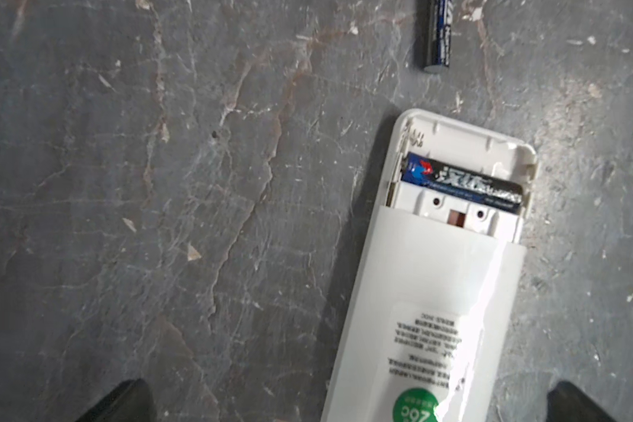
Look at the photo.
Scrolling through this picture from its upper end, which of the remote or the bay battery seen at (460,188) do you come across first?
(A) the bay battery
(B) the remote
A
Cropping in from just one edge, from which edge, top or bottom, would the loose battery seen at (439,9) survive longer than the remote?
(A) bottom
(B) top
A
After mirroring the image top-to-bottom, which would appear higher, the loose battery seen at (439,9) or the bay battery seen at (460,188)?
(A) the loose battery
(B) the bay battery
B
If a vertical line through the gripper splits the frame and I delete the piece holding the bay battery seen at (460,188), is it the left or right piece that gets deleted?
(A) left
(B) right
B
